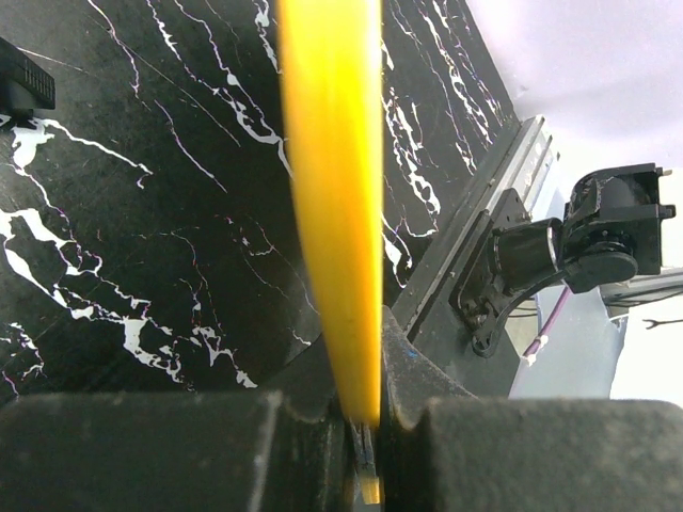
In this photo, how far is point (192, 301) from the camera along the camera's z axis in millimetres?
221

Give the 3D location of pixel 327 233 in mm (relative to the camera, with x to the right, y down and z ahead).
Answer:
(-2, -3, 54)

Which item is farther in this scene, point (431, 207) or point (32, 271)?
point (431, 207)

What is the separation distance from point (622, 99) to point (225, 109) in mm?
536

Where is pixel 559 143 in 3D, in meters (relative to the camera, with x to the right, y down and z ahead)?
(0.311, -0.161, 0.638)

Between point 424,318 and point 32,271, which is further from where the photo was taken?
point 424,318

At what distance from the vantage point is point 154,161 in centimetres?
22.2

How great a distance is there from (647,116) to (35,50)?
63.9 cm

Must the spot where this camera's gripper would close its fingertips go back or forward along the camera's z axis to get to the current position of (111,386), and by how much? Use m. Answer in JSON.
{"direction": "forward", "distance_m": 0.040}

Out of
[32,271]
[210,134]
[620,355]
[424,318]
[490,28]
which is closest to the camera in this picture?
[32,271]

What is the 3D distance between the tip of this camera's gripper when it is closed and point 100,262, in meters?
0.118

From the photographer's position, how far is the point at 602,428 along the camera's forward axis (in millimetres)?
31

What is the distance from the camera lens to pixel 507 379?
0.416 m

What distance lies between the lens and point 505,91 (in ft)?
1.846

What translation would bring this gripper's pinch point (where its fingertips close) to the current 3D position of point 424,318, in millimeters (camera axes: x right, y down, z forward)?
(56, 29, 201)

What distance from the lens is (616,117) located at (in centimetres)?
58.0

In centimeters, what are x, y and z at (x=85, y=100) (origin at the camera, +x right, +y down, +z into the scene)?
(-11.0, -6.7, 20.6)

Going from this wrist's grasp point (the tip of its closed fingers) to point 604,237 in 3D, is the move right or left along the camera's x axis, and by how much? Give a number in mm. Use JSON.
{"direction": "right", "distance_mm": 193}

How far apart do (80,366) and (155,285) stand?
44 millimetres

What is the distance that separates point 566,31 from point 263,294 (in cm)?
52.8

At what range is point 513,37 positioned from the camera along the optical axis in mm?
562

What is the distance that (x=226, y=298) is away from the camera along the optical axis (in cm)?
23.3

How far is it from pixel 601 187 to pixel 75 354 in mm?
361

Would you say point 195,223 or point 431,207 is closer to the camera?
point 195,223

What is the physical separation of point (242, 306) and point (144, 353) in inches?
2.10

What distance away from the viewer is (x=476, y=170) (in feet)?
1.510

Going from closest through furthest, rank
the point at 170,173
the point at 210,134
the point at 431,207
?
the point at 170,173, the point at 210,134, the point at 431,207
